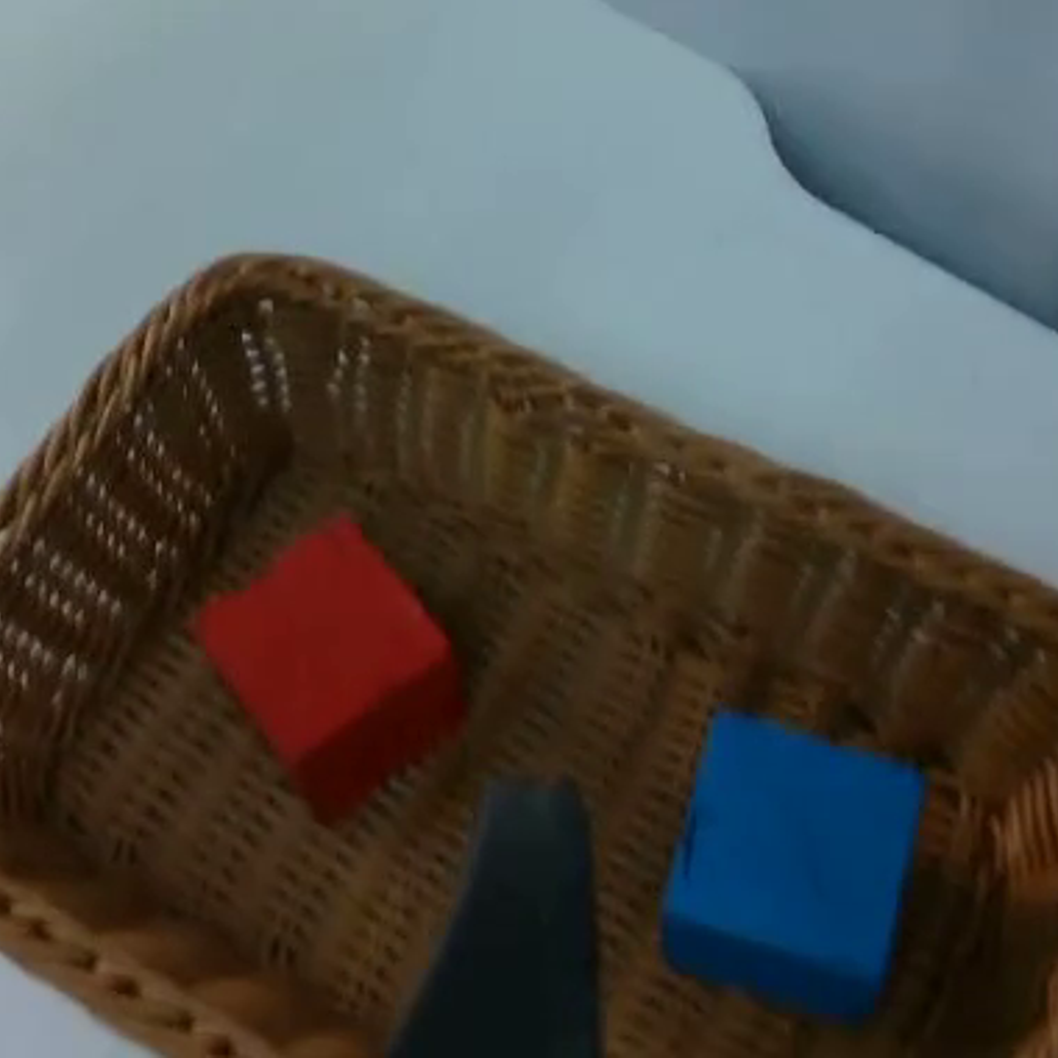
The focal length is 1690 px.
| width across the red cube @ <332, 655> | 4.9 centimetres |
